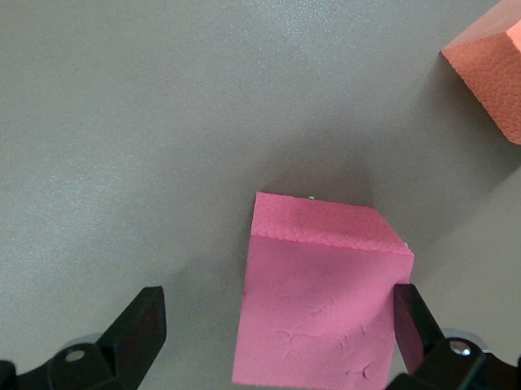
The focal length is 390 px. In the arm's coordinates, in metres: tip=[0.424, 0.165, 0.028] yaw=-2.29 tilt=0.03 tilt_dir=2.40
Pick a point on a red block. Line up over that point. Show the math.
Red block: pixel (322, 311)
Spot straight below the gripper: (278, 292)
Error right in the picture ≈ 0.017 m
Error up in the picture ≈ 0.005 m, after correcting for the viewing angle (in raw pixels, the point is below the landing spot)
Picture right, in the arm's axes = (cos(yaw), sin(yaw)) = (cos(-2.29), sin(-2.29)) = (-0.659, -0.752)
Picture up, in the arm's axes = (-sin(yaw), cos(yaw)) = (0.752, -0.659)
Move = error right · picture right + error up · picture up = 0.017 · (-0.659, -0.752) + 0.005 · (0.752, -0.659) = (-0.007, -0.016) m
New position = tip + move = (0.424, 0.165) + (-0.007, -0.016) = (0.417, 0.149) m
Length of the move = √((-0.007)² + (-0.016)²) = 0.017 m
Already lined up (within 0.02 m)? 0.017 < 0.02, so yes
